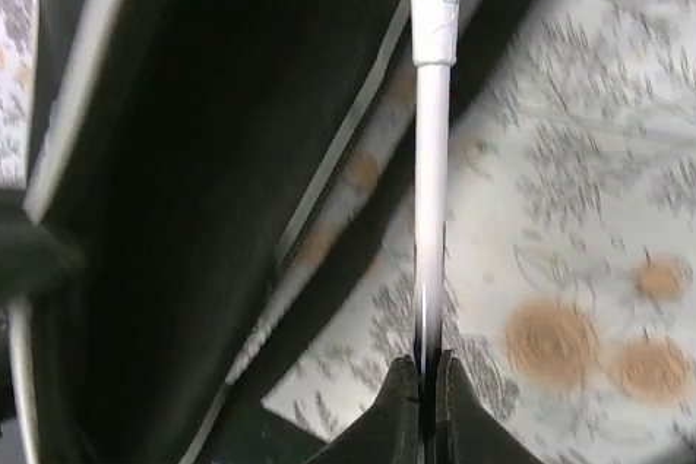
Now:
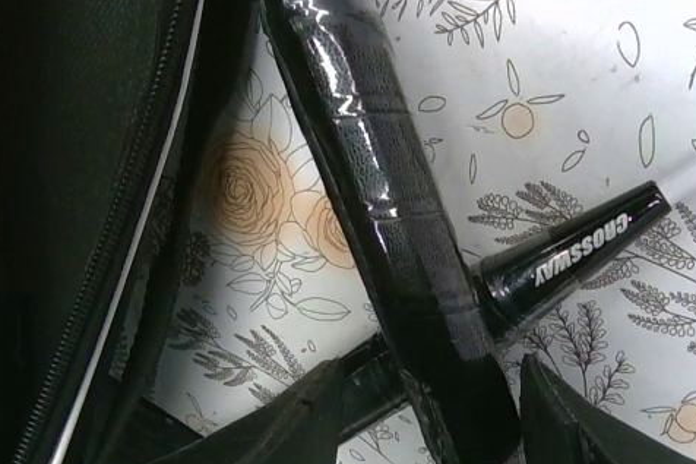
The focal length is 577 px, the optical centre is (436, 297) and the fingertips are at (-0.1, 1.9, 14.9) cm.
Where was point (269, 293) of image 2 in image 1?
[577, 426]
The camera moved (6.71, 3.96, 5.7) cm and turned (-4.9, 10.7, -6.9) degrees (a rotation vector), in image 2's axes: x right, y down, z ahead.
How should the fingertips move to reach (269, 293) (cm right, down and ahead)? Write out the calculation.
In image 1: (577, 426)
Lens distortion: small
With the camera's turn undone = (577, 426) rotated by (4.9, -10.7, 6.9) degrees = (453, 381)
Shift in x = 453 − 269 = 184 px
Pixels from centre = 453 − 436 = 17 px
Depth = (focal length × move right − pixels from centre × move ahead) ÷ shift = (577 × 6.71 − 17 × 5.7) ÷ 184 = (3871.67 − 96.9) ÷ 184 = 3774.77 ÷ 184 = 20.5 cm
Right of the camera = (x − centre x) × depth ÷ focal length = (269 − 436) × 20.5 ÷ 577 = -5.9 cm
Down from the camera = (y − centre y) × depth ÷ focal length = (293 − 297) × 20.5 ÷ 577 = -0.1 cm
Offset = (right, down, depth) − fingertips = (-5.9, -0.1, 20.5) − (-0.1, 1.9, 14.9) = (-5.8, -2.0, 5.6) cm
If I closed now, would that point be between the fingertips? no
